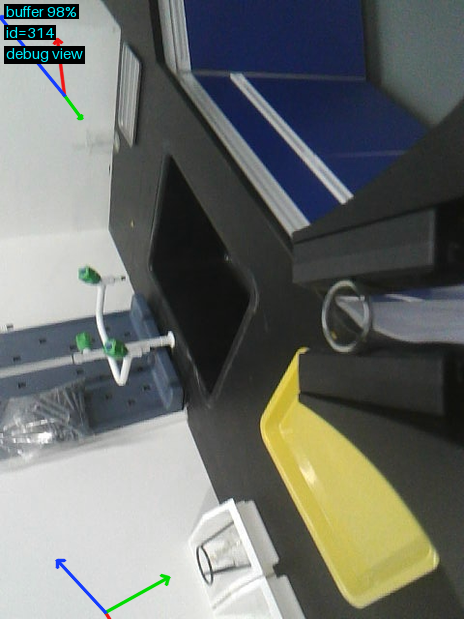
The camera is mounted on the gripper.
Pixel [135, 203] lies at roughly 1.48m from the camera.
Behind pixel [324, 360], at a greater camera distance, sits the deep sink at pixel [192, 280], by 1.33m.
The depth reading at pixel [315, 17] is 1.38m.
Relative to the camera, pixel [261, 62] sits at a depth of 1.32m.
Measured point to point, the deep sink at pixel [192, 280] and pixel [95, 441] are 0.54m apart.
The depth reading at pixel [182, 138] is 1.09m.
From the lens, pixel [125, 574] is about 1.09m away.
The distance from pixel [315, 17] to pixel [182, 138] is 0.65m.
